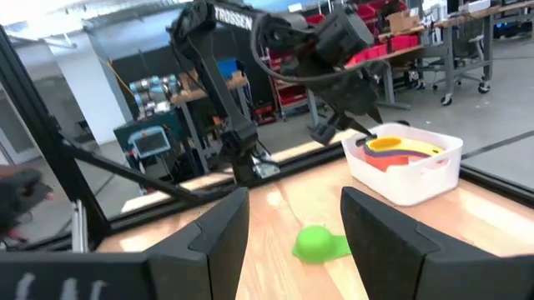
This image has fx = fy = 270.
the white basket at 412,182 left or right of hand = right
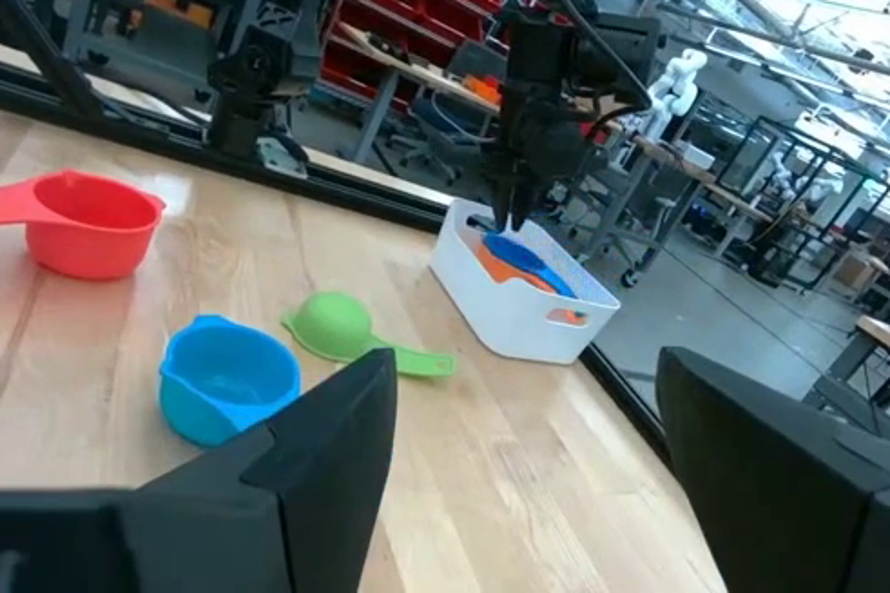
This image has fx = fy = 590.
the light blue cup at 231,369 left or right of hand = left
